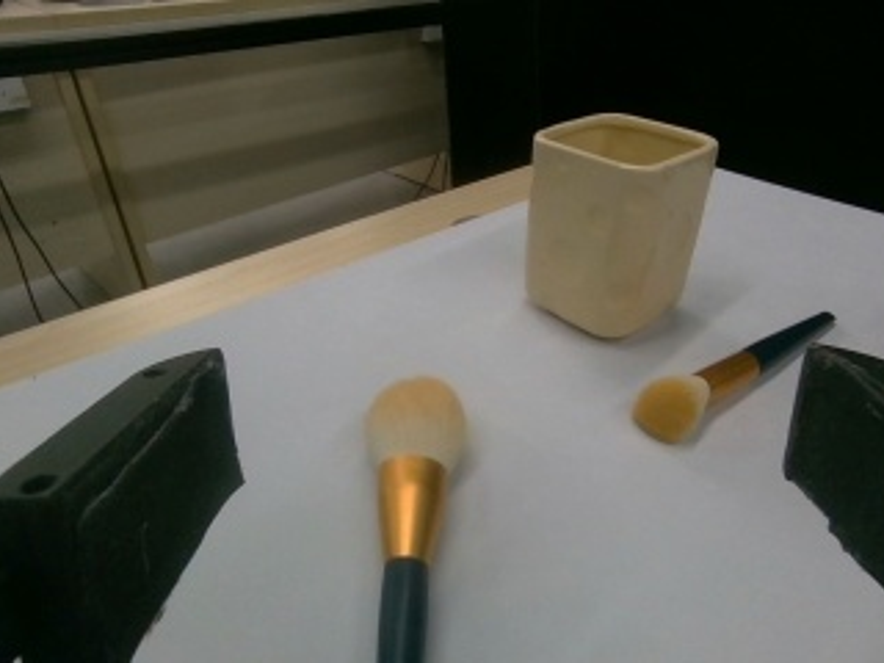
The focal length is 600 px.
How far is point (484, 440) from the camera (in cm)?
29.2
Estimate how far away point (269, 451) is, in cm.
28.6
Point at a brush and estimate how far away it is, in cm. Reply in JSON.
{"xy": [675, 399], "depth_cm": 28.5}
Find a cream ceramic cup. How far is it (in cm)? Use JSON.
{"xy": [622, 167], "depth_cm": 29.6}
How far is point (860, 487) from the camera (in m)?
0.077
